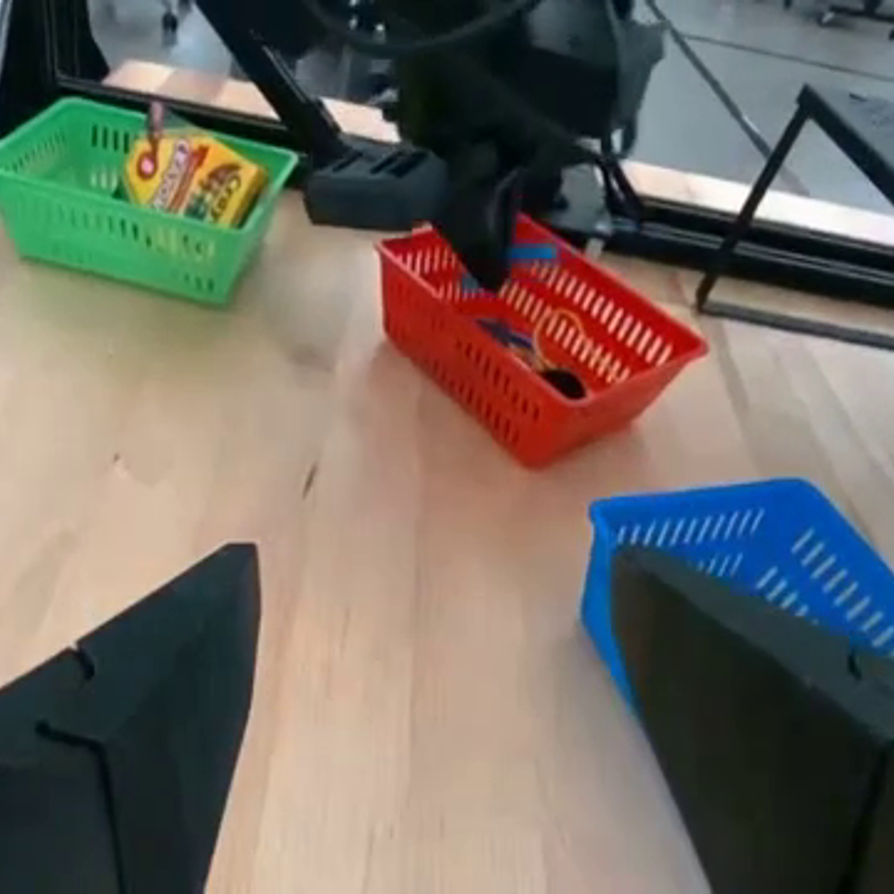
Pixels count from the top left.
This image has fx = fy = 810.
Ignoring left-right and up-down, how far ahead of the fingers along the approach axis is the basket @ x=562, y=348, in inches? About 14.7 in, forward only.
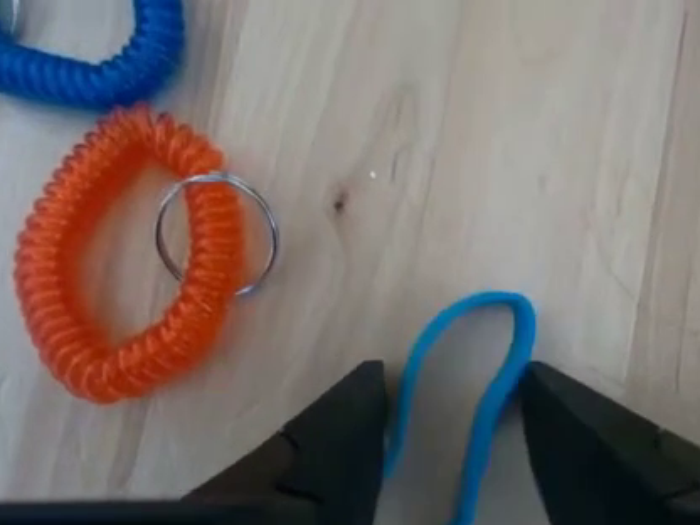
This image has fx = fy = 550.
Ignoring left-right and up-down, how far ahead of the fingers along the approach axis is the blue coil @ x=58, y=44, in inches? About 0.5 in, forward only.
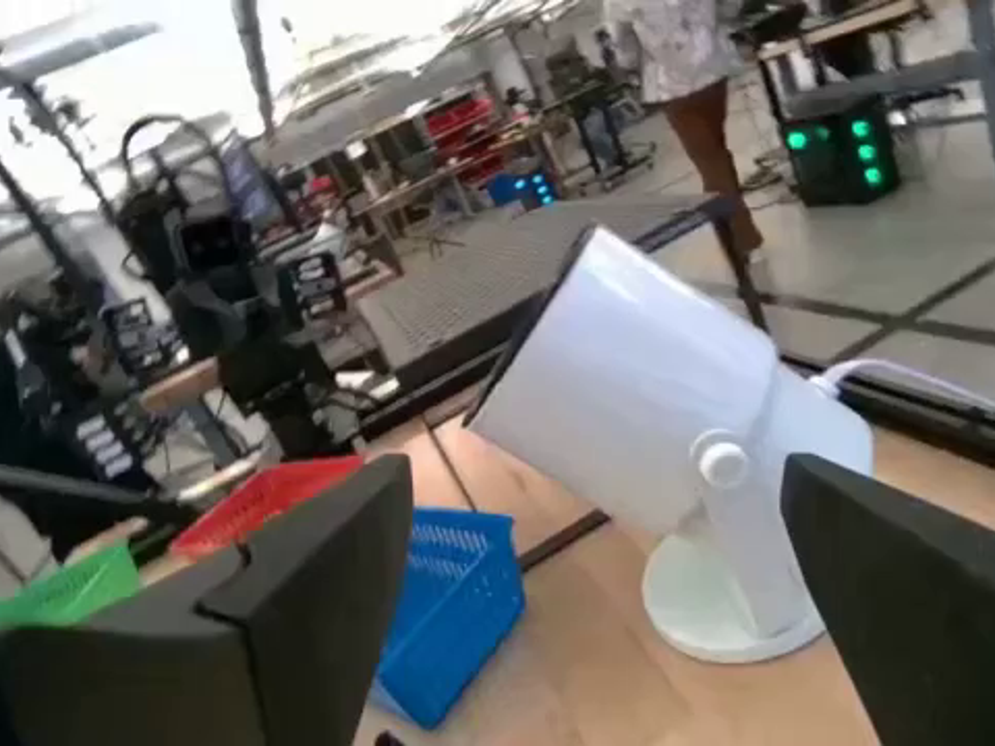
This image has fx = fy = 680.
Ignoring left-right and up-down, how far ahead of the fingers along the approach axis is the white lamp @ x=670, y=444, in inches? About 5.1 in, forward only.
